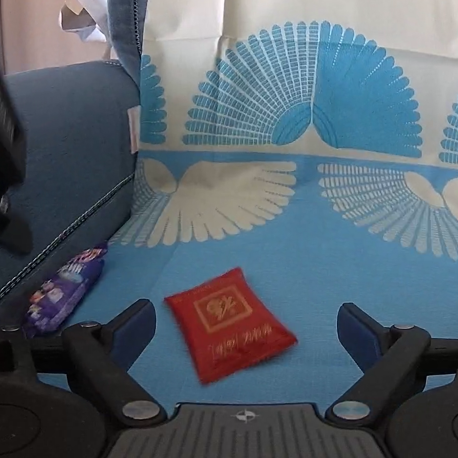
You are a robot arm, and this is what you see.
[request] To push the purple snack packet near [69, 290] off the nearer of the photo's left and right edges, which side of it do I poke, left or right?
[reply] right
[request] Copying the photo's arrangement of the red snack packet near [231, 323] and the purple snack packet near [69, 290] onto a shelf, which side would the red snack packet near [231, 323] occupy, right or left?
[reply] right
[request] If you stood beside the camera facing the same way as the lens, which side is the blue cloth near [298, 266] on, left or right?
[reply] right
